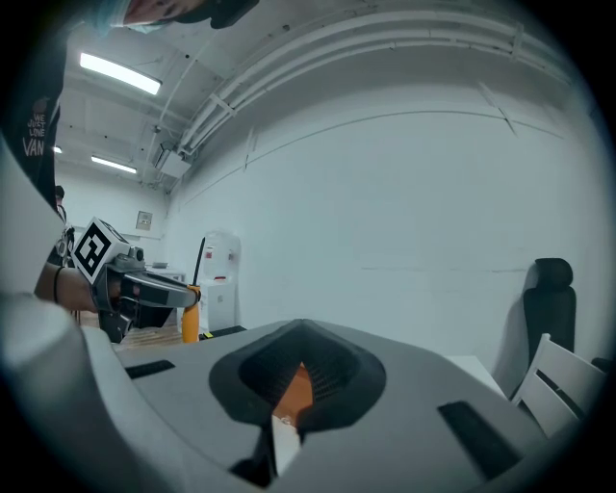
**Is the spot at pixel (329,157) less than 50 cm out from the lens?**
nope

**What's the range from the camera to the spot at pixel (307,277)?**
About 91 cm from the camera.

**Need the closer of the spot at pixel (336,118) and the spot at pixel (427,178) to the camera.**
The spot at pixel (427,178) is nearer.

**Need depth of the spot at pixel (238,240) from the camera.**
About 129 cm.

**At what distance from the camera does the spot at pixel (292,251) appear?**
Somewhere near 99 cm.

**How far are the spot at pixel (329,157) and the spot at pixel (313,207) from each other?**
39 cm or so.

